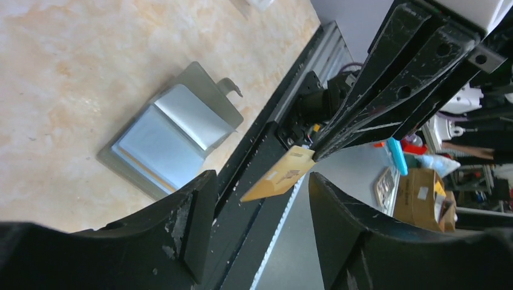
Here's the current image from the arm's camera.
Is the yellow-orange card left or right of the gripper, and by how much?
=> Right by 2.6 cm
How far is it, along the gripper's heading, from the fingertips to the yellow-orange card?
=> ~3.6 cm
